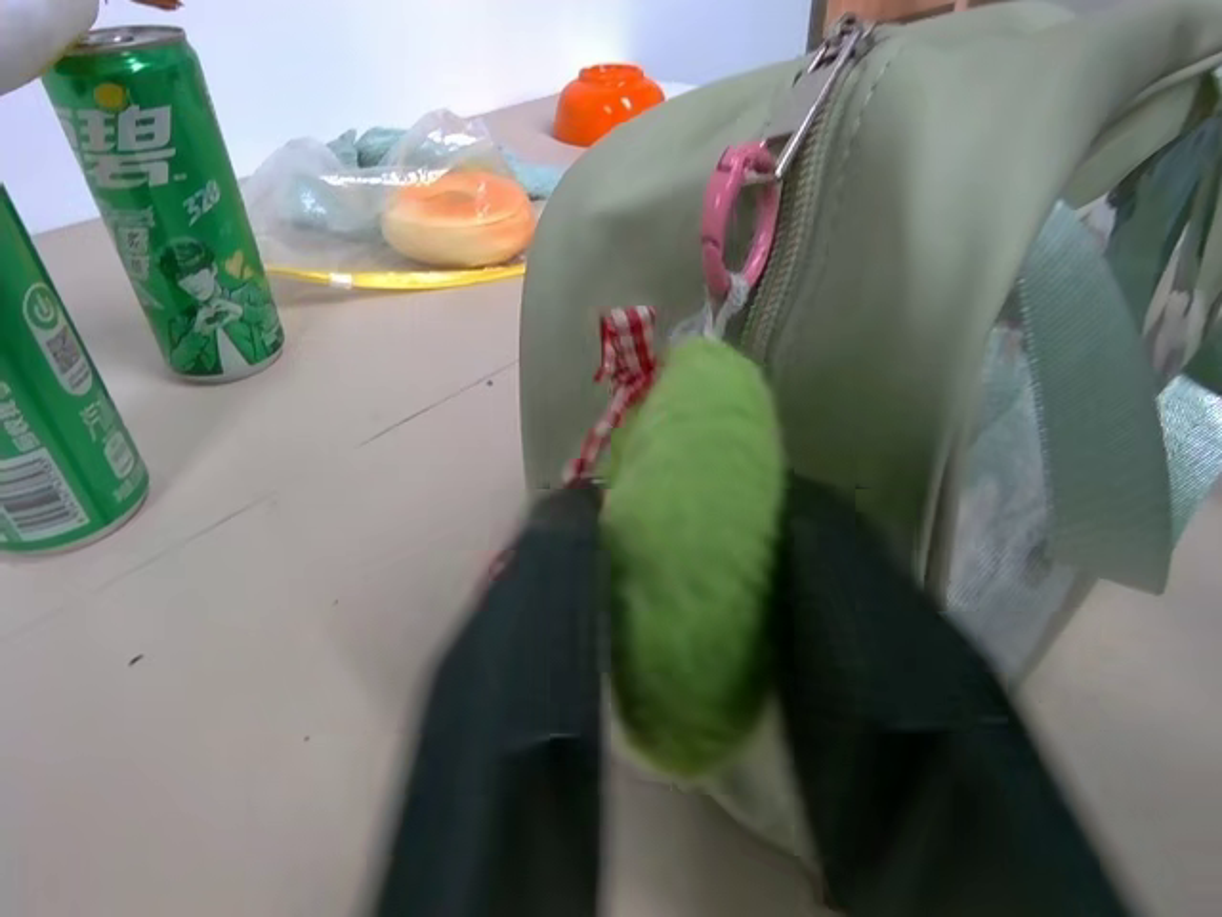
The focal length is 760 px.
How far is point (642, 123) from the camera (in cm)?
14.3
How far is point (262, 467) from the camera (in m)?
0.298
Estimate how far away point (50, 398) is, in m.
0.238
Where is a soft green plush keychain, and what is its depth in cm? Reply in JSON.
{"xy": [692, 543], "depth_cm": 7.3}
